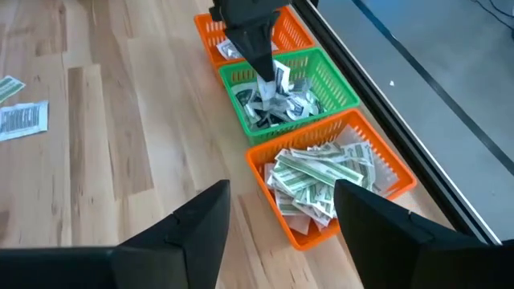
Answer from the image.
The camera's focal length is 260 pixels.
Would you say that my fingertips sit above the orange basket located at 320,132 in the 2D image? No.
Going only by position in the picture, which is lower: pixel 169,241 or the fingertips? In the picture, pixel 169,241 appears lower than the fingertips.
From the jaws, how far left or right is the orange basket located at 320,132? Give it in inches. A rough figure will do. Roughly 2 inches to the right for the orange basket located at 320,132.
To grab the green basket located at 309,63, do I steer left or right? Confirmed: right.
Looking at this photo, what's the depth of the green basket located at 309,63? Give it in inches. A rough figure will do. Estimated at 15 inches.
